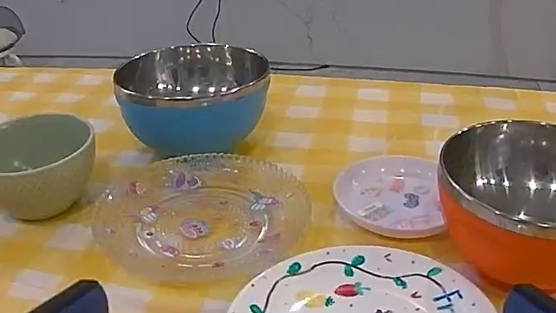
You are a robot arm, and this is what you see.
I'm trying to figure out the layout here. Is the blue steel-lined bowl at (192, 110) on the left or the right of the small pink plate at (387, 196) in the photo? left
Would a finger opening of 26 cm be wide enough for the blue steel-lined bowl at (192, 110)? yes
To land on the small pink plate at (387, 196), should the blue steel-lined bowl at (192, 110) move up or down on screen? down
